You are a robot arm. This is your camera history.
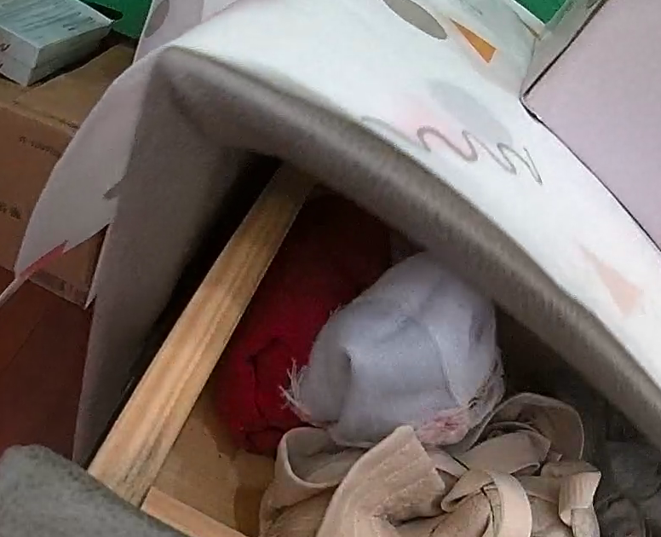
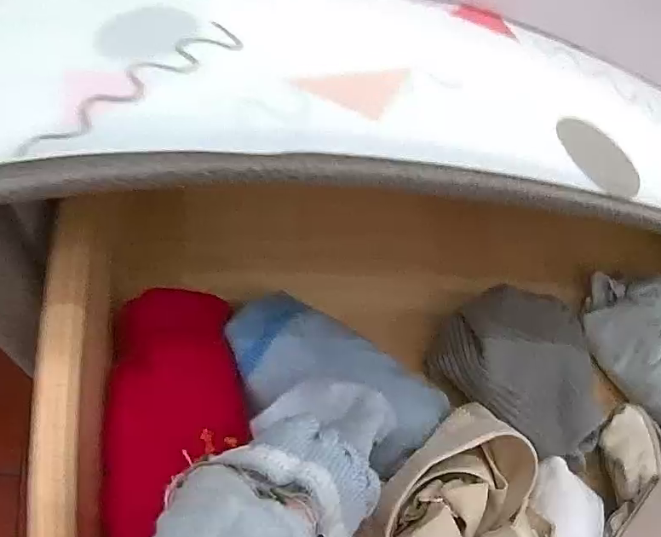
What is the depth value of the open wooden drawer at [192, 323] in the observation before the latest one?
approximately 5.7 inches
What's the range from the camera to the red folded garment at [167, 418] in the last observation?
approximately 6.8 inches
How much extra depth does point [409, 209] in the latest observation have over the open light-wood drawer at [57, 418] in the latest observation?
approximately 6.4 inches
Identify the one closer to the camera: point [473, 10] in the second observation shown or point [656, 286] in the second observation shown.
point [473, 10] in the second observation shown
